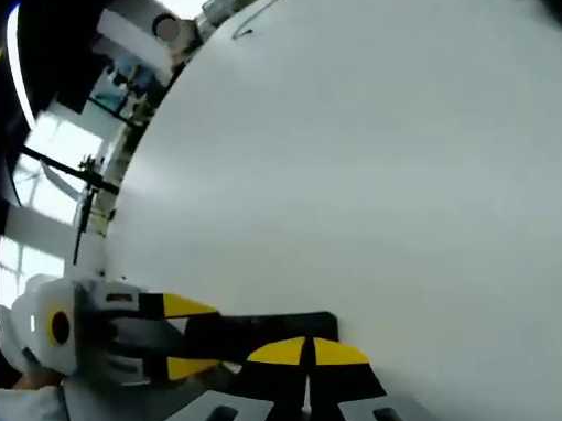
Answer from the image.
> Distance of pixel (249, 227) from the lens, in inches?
About 8.0 inches.
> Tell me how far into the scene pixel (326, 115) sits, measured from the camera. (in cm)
About 19.8 centimetres.
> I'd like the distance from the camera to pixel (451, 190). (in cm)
About 11.5 centimetres.
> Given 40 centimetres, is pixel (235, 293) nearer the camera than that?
Yes.
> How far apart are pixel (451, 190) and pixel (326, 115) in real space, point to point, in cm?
About 12.8 centimetres.
